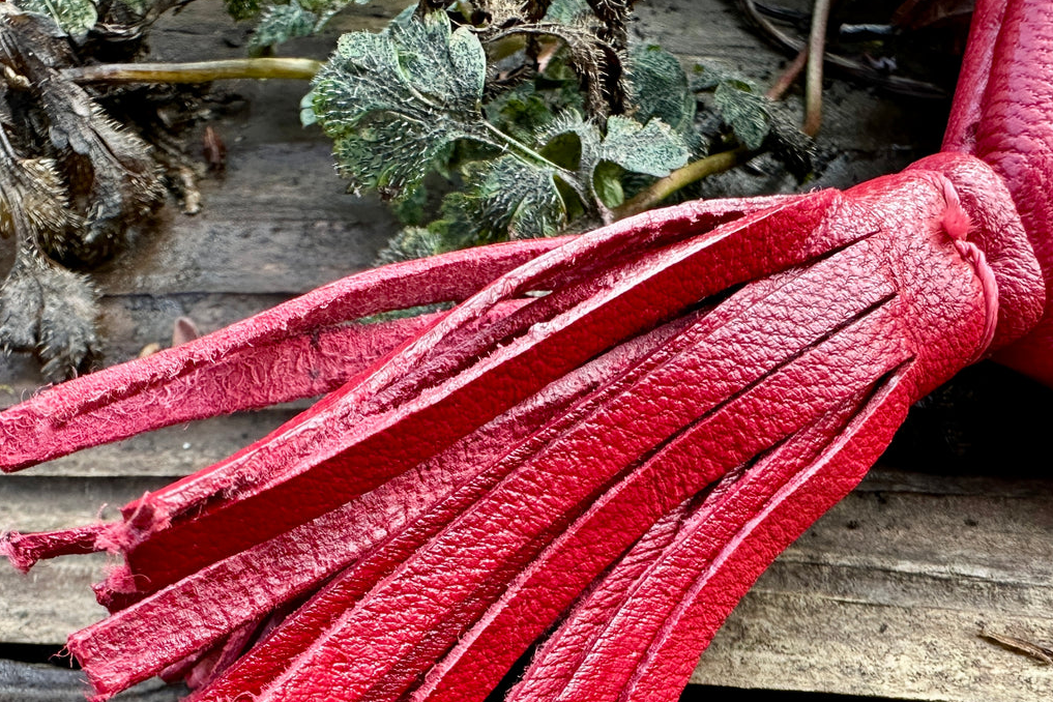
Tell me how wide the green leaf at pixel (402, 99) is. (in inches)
That'd be about 0.8 in.
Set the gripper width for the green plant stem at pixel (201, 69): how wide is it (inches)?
Best guess: 0.1 in.
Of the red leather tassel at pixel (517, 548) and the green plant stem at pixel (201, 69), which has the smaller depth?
The red leather tassel is closer.
